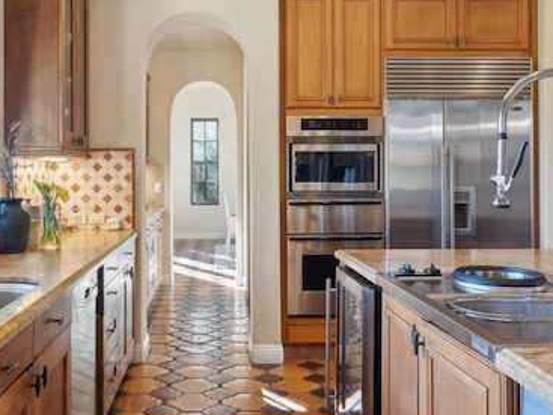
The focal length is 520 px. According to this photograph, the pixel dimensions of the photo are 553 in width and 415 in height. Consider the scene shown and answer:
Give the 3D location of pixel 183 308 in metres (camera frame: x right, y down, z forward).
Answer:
(-0.91, 0.97, 5.05)

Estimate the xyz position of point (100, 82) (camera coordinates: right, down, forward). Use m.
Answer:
(-1.22, -0.86, 3.47)

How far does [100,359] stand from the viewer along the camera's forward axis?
8.20ft

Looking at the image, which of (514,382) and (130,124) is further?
(130,124)

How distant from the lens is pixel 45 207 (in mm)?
2729

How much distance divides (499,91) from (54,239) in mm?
3136

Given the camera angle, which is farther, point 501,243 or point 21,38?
point 501,243

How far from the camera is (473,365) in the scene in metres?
1.29

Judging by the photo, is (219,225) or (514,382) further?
(219,225)

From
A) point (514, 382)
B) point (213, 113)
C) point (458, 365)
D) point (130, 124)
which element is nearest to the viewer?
point (514, 382)

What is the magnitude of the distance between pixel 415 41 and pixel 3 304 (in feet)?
10.4

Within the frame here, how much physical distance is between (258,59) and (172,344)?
2.20 m

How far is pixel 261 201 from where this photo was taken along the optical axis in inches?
143

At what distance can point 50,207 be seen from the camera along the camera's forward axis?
8.99ft

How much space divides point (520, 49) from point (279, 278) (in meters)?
2.37

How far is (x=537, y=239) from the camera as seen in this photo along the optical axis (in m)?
3.96

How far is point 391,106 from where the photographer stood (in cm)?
374

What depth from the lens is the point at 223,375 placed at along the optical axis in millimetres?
3433

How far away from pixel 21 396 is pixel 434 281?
135 centimetres

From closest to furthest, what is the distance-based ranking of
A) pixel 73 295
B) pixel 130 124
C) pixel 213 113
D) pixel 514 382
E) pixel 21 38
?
pixel 514 382 < pixel 73 295 < pixel 21 38 < pixel 130 124 < pixel 213 113

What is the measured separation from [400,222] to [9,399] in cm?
293

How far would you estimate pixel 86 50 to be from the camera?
339 centimetres

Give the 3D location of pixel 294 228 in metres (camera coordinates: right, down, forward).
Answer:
(0.11, 0.14, 3.71)
